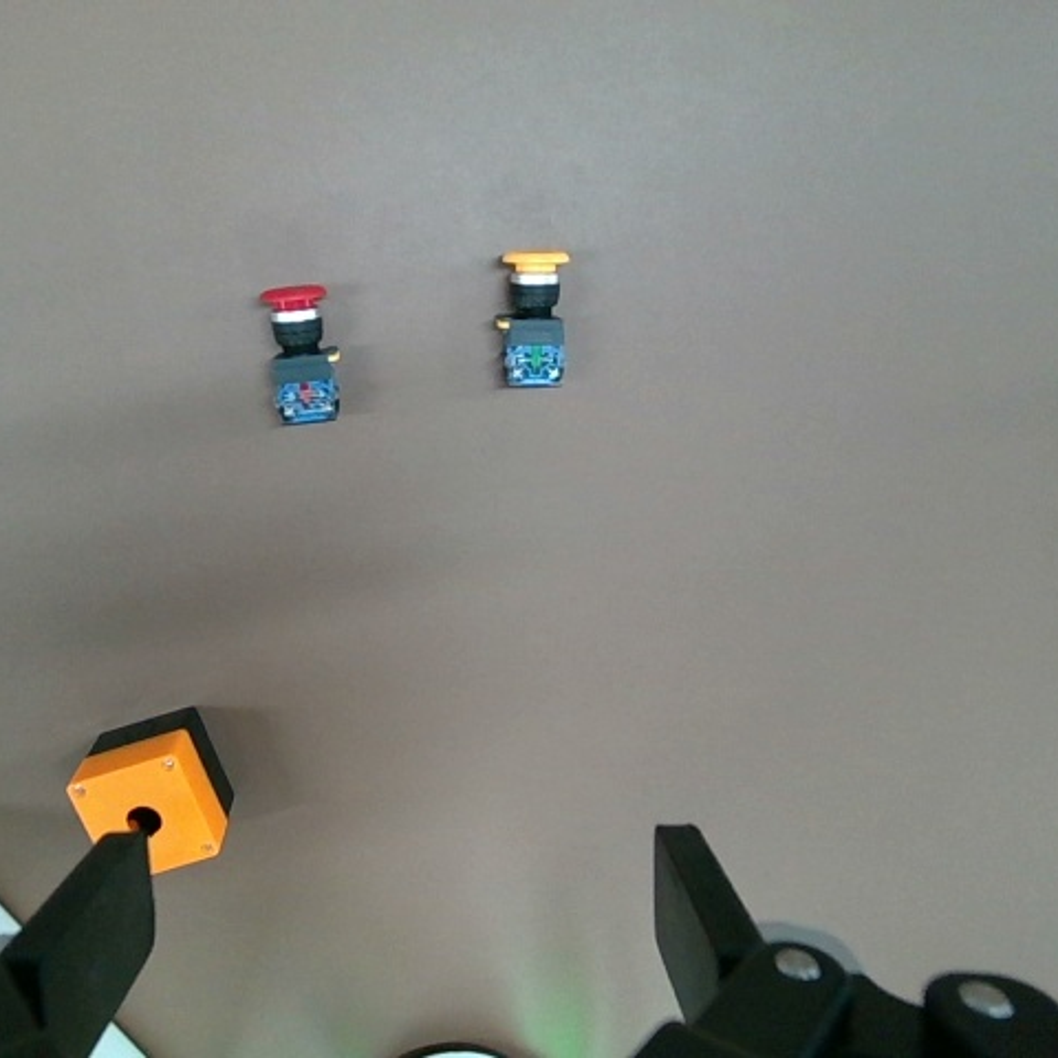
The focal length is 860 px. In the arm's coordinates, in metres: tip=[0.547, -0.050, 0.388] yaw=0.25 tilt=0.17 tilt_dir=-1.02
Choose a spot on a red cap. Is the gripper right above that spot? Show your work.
Red cap: pixel (285, 298)
Where the gripper would land: (403, 458)
Error right in the image ~ -0.063 m
Error up in the image ~ 0.099 m
Image right, in the arm's axes = (cos(yaw), sin(yaw)) = (cos(0.25), sin(0.25)) = (0.969, 0.247)
Image up, in the arm's axes = (-sin(yaw), cos(yaw)) = (-0.247, 0.969)
Move = error right * image right + error up * image up = -0.063 * (0.969, 0.247) + 0.099 * (-0.247, 0.969) = (-0.085, 0.080) m
New position = tip + move = (0.547, -0.050) + (-0.085, 0.080) = (0.462, 0.030) m
Distance to move = sqrt((-0.085)**2 + 0.080**2) = 0.117 m
Lined up (within 0.02 m)? 0.117 >= 0.02, so no
